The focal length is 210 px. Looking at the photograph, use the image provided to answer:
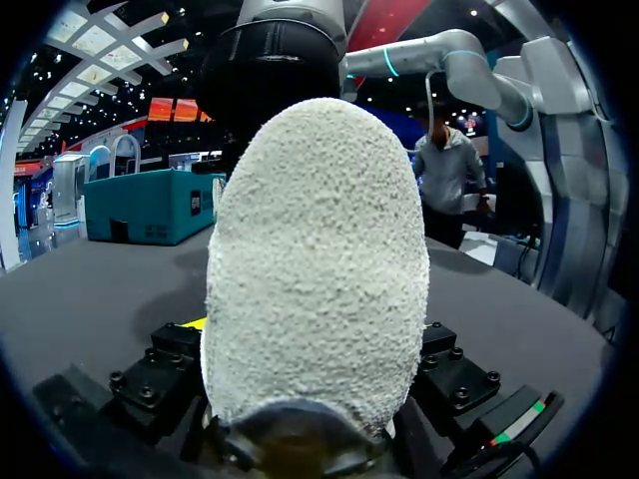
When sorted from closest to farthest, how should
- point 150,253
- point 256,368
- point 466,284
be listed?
point 256,368 → point 466,284 → point 150,253

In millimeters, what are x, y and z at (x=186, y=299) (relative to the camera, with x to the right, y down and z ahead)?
(-126, 60, 177)

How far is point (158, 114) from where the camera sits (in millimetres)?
3716

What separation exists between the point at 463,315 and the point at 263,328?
8.51 inches

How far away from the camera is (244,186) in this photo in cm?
5.2

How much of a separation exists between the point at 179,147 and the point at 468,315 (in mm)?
5971

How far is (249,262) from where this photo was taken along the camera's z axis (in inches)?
1.90

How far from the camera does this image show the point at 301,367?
0.04 meters

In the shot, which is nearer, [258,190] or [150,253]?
[258,190]

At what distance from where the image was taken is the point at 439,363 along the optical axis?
0.177ft

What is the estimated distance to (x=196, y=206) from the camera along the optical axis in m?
0.42

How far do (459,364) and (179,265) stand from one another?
0.31 meters

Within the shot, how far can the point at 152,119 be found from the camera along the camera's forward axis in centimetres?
367.9

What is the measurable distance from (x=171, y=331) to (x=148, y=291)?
6.66 inches

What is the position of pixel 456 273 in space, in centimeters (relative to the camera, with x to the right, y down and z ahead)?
(23.0, 5.6, 27.8)

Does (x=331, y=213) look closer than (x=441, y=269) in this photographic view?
Yes

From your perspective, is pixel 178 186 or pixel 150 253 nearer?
pixel 150 253

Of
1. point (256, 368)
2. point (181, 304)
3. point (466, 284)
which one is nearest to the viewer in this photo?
point (256, 368)

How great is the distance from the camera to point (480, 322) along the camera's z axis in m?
0.15

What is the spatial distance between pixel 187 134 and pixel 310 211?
19.575 ft

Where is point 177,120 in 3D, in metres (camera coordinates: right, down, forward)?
(-3.541, -3.104, 4.031)

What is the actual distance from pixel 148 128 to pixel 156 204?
19.738 ft

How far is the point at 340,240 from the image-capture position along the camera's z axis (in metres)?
0.05
